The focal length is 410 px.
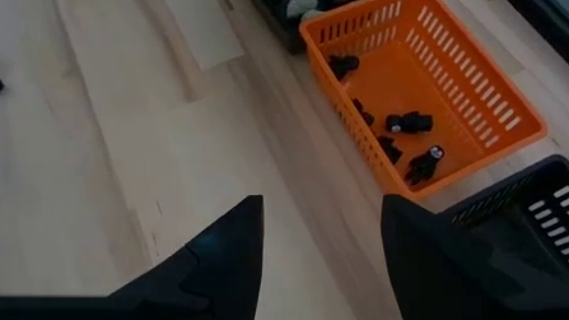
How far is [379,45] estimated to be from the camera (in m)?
0.360

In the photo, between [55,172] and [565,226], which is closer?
[565,226]

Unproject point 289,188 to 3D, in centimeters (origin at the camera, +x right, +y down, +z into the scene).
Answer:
(0.4, 2.1, 31.2)

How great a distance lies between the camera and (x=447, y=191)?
0.316 meters

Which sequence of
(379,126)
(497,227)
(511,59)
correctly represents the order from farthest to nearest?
1. (511,59)
2. (379,126)
3. (497,227)

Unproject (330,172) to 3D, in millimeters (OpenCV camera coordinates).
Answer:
(35, 10, 319)

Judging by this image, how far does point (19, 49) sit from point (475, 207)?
389 mm

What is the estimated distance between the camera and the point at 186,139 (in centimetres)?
32.6

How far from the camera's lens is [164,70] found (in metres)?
0.352

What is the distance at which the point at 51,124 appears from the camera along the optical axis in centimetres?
32.9

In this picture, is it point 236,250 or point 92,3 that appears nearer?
point 236,250

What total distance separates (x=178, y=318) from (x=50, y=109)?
13.54 inches

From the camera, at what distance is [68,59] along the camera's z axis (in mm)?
354

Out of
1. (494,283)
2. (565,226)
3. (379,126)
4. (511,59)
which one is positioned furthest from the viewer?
(511,59)

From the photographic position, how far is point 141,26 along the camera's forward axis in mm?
370

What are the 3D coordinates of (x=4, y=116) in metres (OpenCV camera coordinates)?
(-0.228, -0.035, 0.330)

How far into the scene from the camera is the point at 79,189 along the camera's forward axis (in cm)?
30.8

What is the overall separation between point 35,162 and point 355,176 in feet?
0.810

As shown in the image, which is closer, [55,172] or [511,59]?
[55,172]

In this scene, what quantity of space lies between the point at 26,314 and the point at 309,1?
0.365m

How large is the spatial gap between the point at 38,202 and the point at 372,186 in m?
0.248

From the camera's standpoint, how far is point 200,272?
0.066 metres

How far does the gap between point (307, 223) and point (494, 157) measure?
13.2cm
